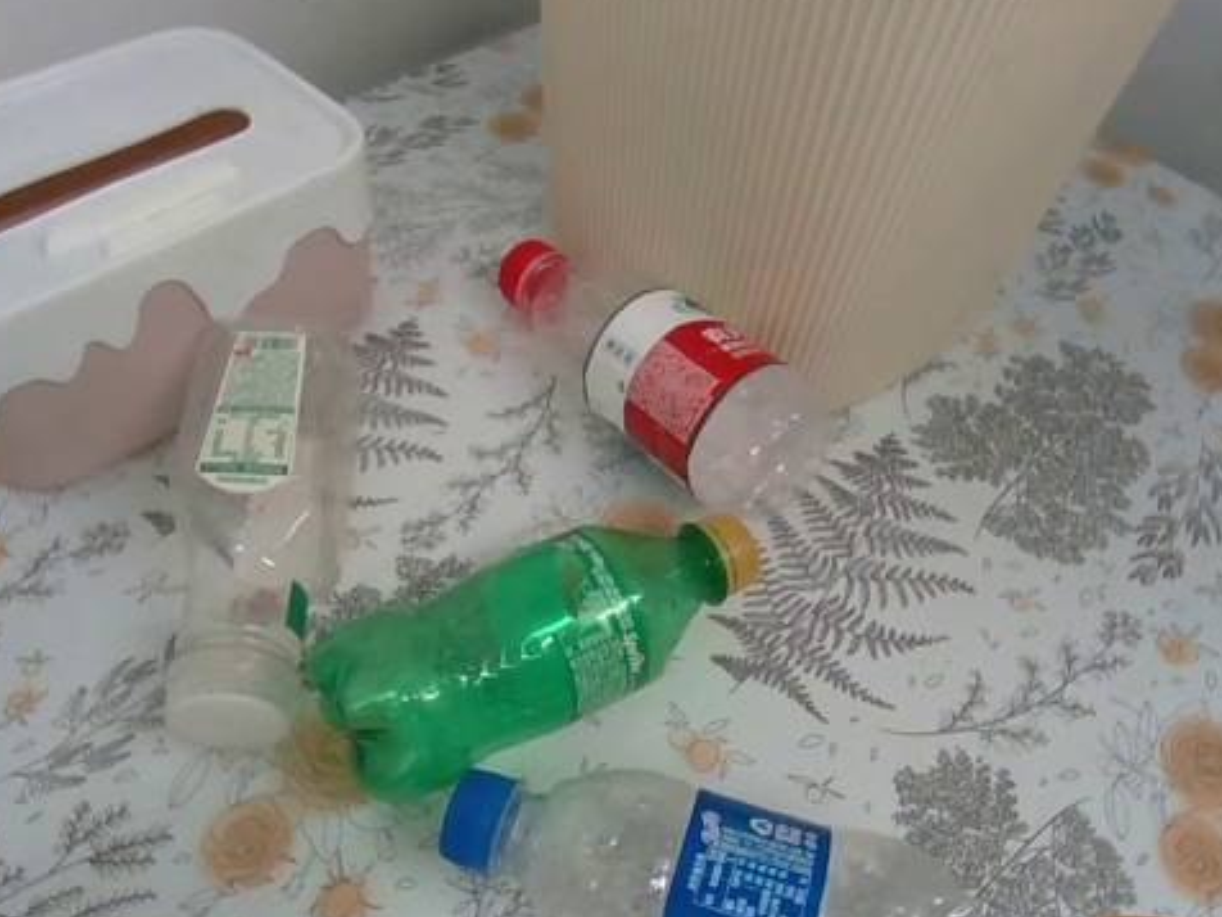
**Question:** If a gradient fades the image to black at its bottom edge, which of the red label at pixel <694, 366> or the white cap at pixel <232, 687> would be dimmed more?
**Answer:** the white cap

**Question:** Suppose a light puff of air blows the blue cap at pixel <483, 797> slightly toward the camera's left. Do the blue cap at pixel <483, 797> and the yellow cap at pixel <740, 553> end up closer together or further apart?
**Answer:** further apart

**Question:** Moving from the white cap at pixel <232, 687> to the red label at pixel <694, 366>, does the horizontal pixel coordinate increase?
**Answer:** yes

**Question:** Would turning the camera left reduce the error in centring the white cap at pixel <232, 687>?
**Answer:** yes

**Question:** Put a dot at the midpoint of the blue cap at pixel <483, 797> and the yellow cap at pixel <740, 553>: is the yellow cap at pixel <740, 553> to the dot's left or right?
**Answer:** right

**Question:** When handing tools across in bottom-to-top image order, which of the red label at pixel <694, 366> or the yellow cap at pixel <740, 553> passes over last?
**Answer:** the red label

